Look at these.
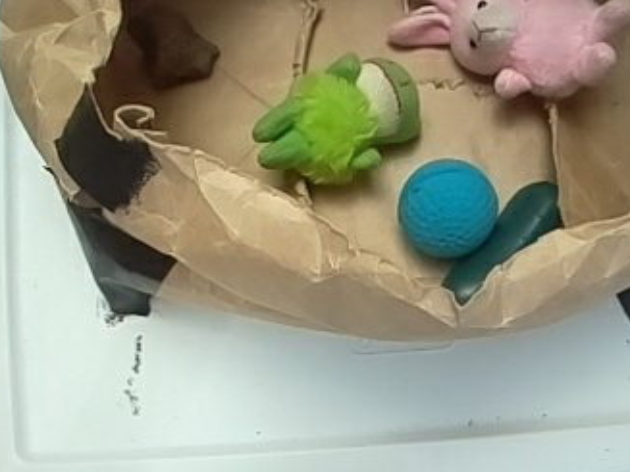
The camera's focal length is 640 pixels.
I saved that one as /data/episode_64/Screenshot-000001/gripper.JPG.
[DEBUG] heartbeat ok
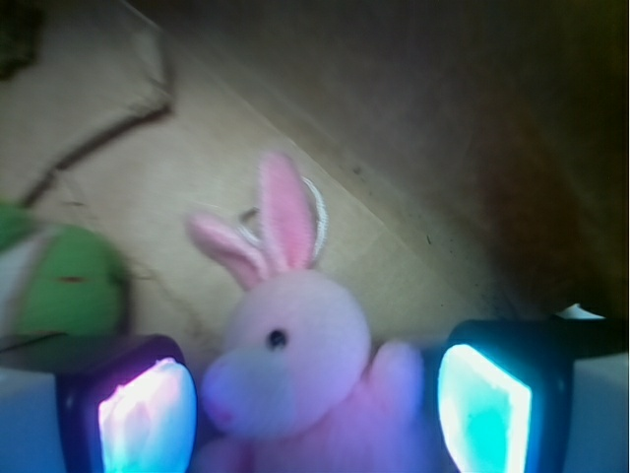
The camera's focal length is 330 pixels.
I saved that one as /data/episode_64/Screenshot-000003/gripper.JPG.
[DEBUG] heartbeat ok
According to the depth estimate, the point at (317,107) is 4 inches from the camera.
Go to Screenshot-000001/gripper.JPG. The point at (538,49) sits 11 inches from the camera.
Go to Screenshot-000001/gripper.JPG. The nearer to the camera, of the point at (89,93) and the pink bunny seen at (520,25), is the point at (89,93).
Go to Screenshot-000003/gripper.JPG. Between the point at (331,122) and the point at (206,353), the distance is 3 inches.
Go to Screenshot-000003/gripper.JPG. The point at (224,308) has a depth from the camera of 4 inches.
